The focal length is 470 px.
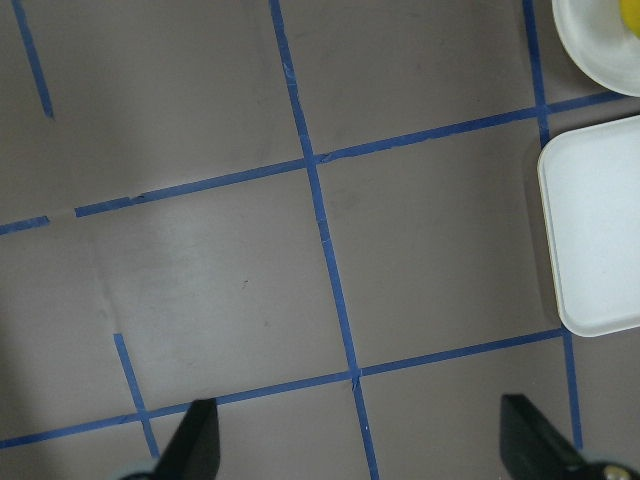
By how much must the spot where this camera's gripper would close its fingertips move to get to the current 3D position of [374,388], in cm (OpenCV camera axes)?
(4.7, 11.0, 36.4)

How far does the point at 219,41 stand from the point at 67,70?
6.03 inches

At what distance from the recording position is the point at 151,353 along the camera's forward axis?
1.690 feet

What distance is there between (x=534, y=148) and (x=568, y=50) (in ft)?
0.308

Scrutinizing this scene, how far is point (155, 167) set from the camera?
474 millimetres

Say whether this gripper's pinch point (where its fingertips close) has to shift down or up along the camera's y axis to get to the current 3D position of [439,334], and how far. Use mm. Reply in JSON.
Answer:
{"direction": "down", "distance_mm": 46}

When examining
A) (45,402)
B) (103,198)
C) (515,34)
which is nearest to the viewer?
(515,34)

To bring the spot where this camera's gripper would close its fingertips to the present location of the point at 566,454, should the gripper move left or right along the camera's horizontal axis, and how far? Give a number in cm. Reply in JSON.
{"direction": "right", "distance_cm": 4.7}

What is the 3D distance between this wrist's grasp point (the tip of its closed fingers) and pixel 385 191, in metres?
0.341

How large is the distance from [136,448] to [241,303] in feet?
0.717

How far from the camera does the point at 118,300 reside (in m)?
0.503

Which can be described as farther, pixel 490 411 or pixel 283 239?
pixel 490 411

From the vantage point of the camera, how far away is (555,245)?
0.489 m

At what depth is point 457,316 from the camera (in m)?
0.507

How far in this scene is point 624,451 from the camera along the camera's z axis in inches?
21.27

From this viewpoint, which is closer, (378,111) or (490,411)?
(378,111)

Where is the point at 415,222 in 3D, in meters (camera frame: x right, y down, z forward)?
(0.098, -0.018, 0.486)

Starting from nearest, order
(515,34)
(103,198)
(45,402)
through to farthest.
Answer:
(515,34)
(103,198)
(45,402)

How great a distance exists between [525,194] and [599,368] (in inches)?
8.64

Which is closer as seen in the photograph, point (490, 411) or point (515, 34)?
point (515, 34)

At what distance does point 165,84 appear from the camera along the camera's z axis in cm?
45.8

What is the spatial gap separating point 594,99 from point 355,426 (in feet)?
1.410

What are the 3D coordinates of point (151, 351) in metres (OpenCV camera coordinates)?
(-0.189, 0.123, 0.515)

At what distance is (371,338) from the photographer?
51.2 centimetres

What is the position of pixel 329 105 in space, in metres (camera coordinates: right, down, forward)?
(0.007, -0.134, 0.462)

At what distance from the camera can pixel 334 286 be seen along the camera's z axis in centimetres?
50.0

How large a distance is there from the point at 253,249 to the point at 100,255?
162mm
